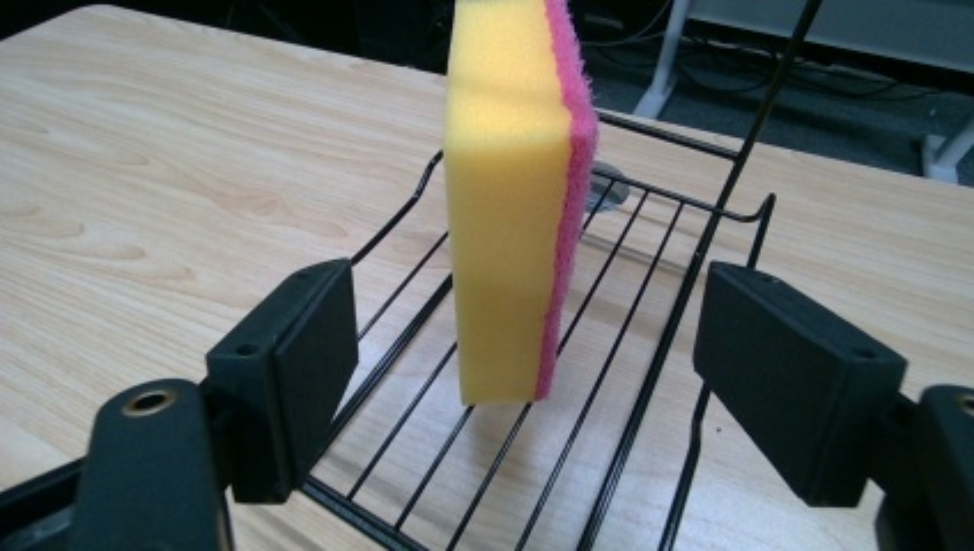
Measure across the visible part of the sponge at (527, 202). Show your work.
Actual span ≈ 2.8 cm
Edge pixels: (449, 202), (582, 202)
Apparent span = 582 - 449 = 133 px
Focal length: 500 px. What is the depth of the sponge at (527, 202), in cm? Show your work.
Depth = focal length * actual span / apparent span = 500 * 2.8 / 133 = 10.5 cm
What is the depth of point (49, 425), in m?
0.21
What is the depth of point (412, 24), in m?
1.35
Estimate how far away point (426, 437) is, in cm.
20.3
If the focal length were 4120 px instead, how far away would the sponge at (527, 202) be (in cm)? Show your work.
Depth = focal length * actual span / apparent span = 4120 * 2.8 / 133 = 86.7 cm
